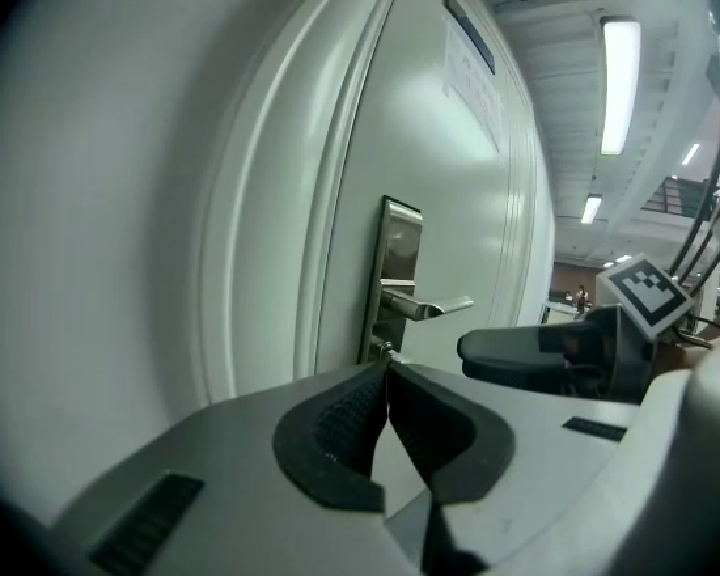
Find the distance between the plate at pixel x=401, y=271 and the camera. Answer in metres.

0.249 m

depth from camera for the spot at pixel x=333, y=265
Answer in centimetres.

20.2 cm

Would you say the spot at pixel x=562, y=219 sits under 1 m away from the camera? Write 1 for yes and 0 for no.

0

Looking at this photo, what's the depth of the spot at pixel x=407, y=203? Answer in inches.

9.5 in

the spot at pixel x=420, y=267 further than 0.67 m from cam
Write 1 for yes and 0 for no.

0

